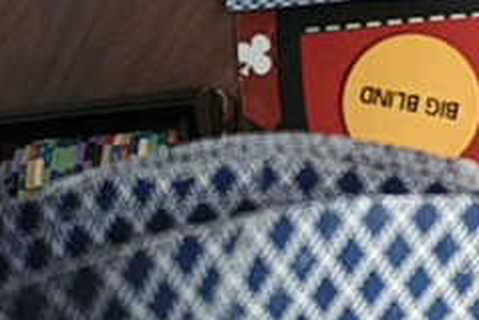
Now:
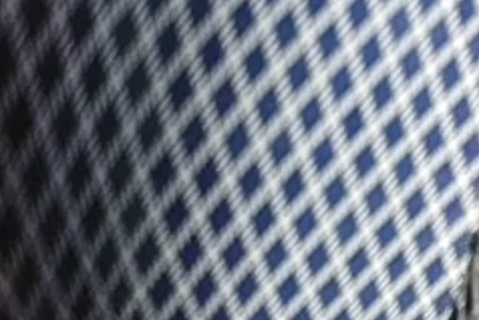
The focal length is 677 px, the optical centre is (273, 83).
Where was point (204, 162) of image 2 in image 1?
out of view
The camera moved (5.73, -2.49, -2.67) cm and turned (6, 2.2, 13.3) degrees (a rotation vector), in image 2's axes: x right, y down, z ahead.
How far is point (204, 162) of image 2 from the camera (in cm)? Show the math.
Match in image 1: out of view, so can't triangulate
Depth ≈ 4.7 cm
